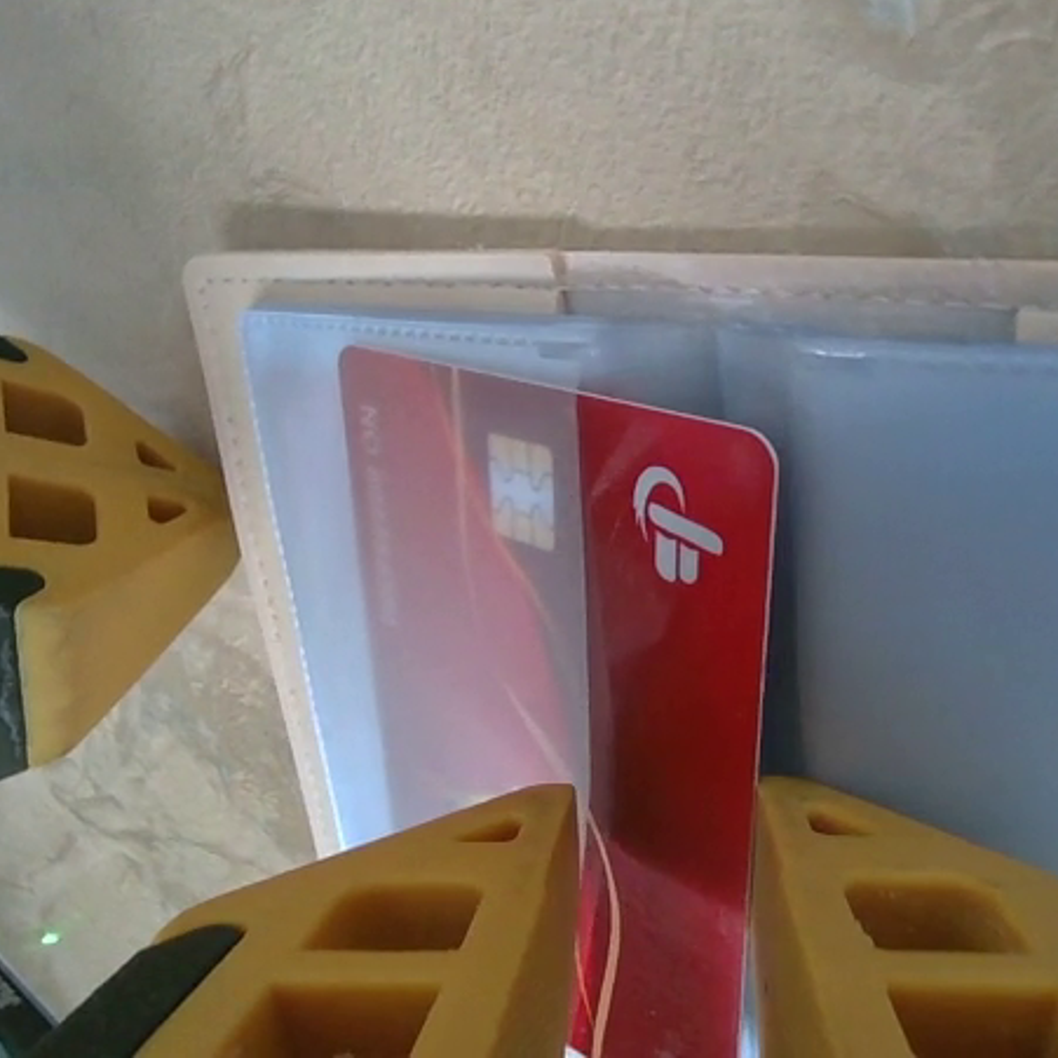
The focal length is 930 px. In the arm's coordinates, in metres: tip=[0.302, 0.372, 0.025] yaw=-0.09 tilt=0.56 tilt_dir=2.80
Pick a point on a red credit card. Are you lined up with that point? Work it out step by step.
Red credit card: pixel (564, 547)
Where the gripper would land: (667, 822)
Gap right in the image ≈ -0.012 m
Gap up in the image ≈ 0.028 m
Image right, in the arm's axes = (cos(yaw), sin(yaw)) = (cos(-0.09), sin(-0.09)) = (0.996, -0.090)
Image up, in the arm's axes = (-sin(yaw), cos(yaw)) = (0.090, 0.996)
Move = gap right · image right + gap up · image up = -0.012 · (0.996, -0.090) + 0.028 · (0.090, 0.996) = (-0.009, 0.029) m
Target = tip + move = (0.302, 0.372) + (-0.009, 0.029) = (0.293, 0.401) m
Distance to move = √((-0.009)² + 0.029²) = 0.030 m
Lined up (within 0.02 m)? 0.030 ≥ 0.02, so no
